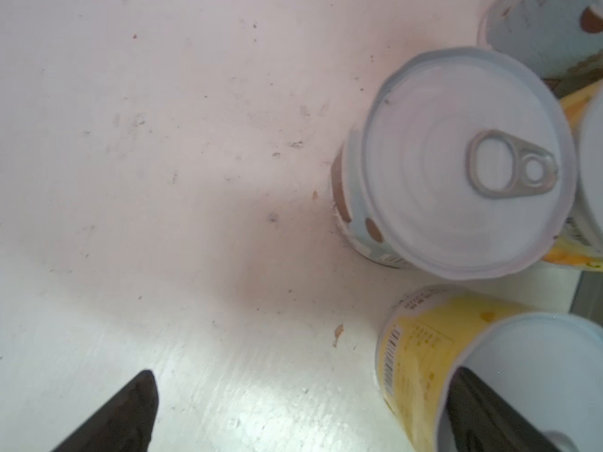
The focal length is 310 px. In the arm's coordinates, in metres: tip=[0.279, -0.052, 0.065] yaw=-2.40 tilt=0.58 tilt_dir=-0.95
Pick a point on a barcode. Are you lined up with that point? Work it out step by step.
Barcode: pixel (389, 371)
Where the gripper would land: (285, 338)
Offset right in the picture ~ 0.044 m
Offset up in the picture ~ -0.008 m
Picture right, in the arm's axes = (cos(yaw), sin(yaw)) = (cos(-2.40), sin(-2.40)) = (-0.737, -0.675)
Picture up, in the arm's axes = (-sin(yaw), cos(yaw)) = (0.675, -0.737)
Move = offset right * picture right + offset up * picture up = 0.044 * (-0.737, -0.675) + (-0.008) * (0.675, -0.737) = (-0.038, -0.024) m
New position = tip + move = (0.279, -0.052) + (-0.038, -0.024) = (0.241, -0.076) m
Distance to move = sqrt((-0.038)**2 + (-0.024)**2) = 0.045 m
Lined up (within 0.02 m)? 0.045 >= 0.02, so no
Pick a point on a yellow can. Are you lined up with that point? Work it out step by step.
Yellow can: pixel (423, 335)
Where the gripper would land: (285, 338)
Offset right in the picture ~ 0.050 m
Offset up in the picture ~ 0.011 m
Picture right, in the arm's axes = (cos(yaw), sin(yaw)) = (cos(-2.40), sin(-2.40)) = (-0.737, -0.675)
Picture up, in the arm's axes = (-sin(yaw), cos(yaw)) = (0.675, -0.737)
Move = offset right * picture right + offset up * picture up = 0.050 * (-0.737, -0.675) + 0.011 * (0.675, -0.737) = (-0.029, -0.042) m
New position = tip + move = (0.279, -0.052) + (-0.029, -0.042) = (0.250, -0.094) m
Distance to move = sqrt((-0.029)**2 + (-0.042)**2) = 0.051 m
Lined up (within 0.02 m)? 0.051 >= 0.02, so no
